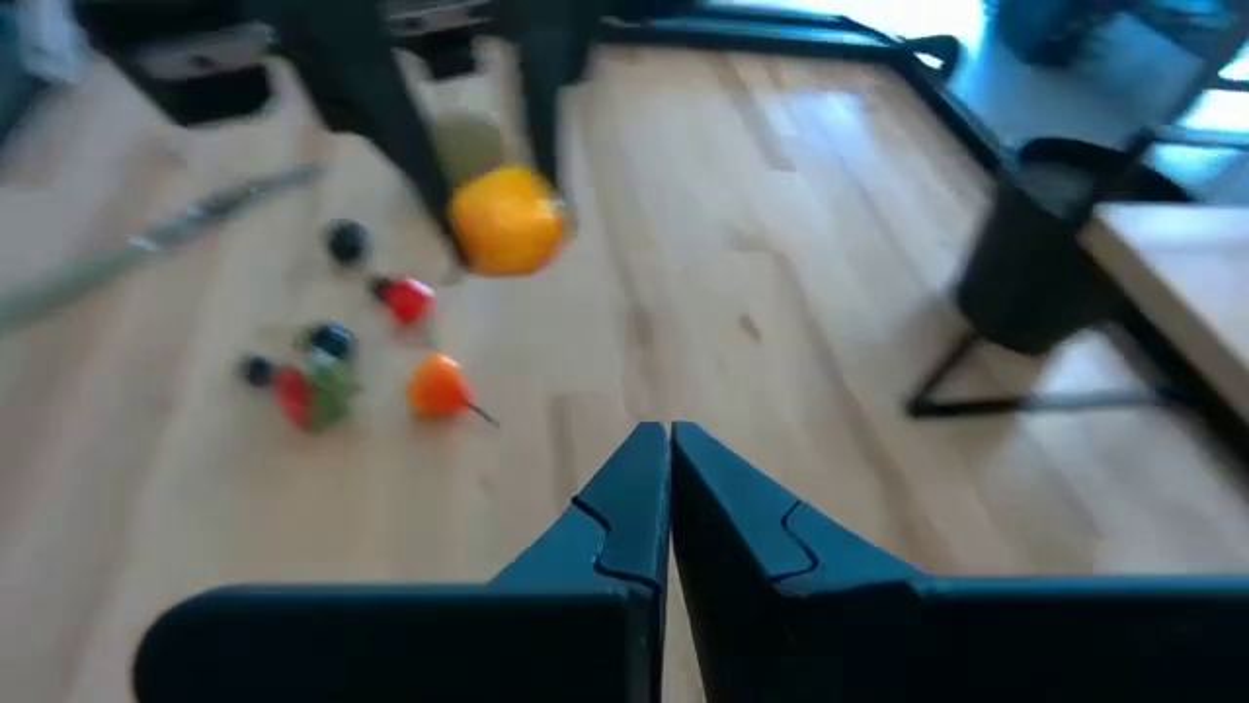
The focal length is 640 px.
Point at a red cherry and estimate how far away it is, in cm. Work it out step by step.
Pixel: (410, 295)
Edge pixels: (385, 300), (434, 300)
Size in the image = 434 - 385 = 49 px
Physical size: about 2.5 cm
Distance from the camera = focal length * physical size / size in the image = 640 * 2.5 / 49 = 32.7 cm
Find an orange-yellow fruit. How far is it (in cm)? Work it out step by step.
Pixel: (510, 223)
Edge pixels: (490, 172), (530, 272)
Size in the image = sqrt((530 - 490)^2 + (272 - 172)^2) = 108 px
Physical size: about 2.8 cm
Distance from the camera = focal length * physical size / size in the image = 640 * 2.8 / 108 = 16.6 cm
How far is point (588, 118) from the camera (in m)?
0.52
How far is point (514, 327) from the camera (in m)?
0.36
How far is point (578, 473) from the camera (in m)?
0.31
